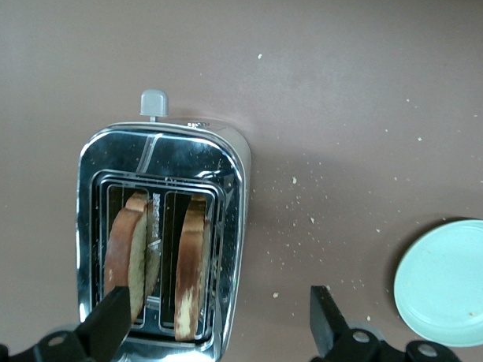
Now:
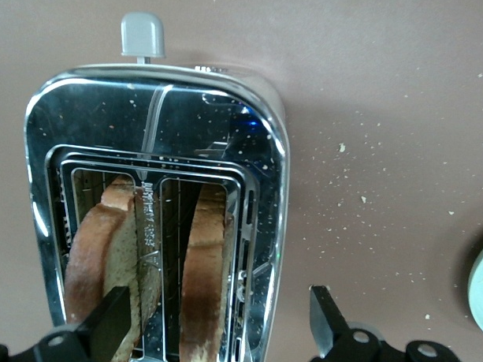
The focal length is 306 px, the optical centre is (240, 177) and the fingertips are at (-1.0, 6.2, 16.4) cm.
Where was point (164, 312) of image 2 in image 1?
[161, 287]
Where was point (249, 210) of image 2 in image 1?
[220, 213]
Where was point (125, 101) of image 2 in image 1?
[147, 144]
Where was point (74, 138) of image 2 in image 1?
[113, 165]
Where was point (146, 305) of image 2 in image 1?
[149, 281]
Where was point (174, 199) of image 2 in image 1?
[171, 208]
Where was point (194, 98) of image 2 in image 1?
[188, 143]
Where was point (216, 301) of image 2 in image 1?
[198, 261]
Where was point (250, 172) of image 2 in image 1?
[221, 188]
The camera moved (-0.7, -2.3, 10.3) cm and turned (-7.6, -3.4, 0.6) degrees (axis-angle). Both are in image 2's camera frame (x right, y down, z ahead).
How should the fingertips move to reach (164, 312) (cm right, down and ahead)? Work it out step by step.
Match in image 1: (161, 287)
Lens distortion: small
Without the rotation = (161, 287) rotated by (7.6, 3.4, -0.6) degrees = (184, 243)
Disparity in y = 243 − 312 = -69 px
Pixels from centre = 243 − 177 = 66 px
Depth = (focal length × move down − pixels from centre × move ahead) ÷ disparity = (306 × (-2.3) − 66 × 10.3) ÷ (-69) = (-703.8 − 679.8) ÷ (-69) = -1383.6 ÷ (-69) = 20.1 cm
Right of the camera = (x − centre x) × depth ÷ focal length = (164 − 240) × 20.1 ÷ 306 = -5.0 cm
Down from the camera = (y − centre y) × depth ÷ focal length = (312 − 177) × 20.1 ÷ 306 = 8.9 cm
Offset = (right, down, depth) − fingertips = (-5.0, 8.9, 20.1) − (-1.0, 6.2, 16.4) = (-4.0, 2.7, 3.7) cm
Between the fingers? no
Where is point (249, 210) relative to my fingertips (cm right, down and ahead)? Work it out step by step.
Match in image 1: (220, 213)
Lens distortion: small
Without the rotation = (220, 213) rotated by (7.6, 3.4, -0.6) degrees = (238, 172)
Disparity in y = 172 − 210 = -38 px
Pixels from centre = 172 − 177 = -5 px
Depth = (focal length × move down − pixels from centre × move ahead) ÷ disparity = (306 × (-2.3) − (-5) × 10.3) ÷ (-38) = (-703.8 − (-51.5)) ÷ (-38) = -652.3 ÷ (-38) = 17.2 cm
Right of the camera = (x − centre x) × depth ÷ focal length = (249 − 240) × 17.2 ÷ 306 = 0.5 cm
Down from the camera = (y − centre y) × depth ÷ focal length = (210 − 177) × 17.2 ÷ 306 = 1.9 cm
Offset = (right, down, depth) − fingertips = (0.5, 1.9, 17.2) − (-1.0, 6.2, 16.4) = (1.5, -4.3, 0.8) cm
Between the fingers? no
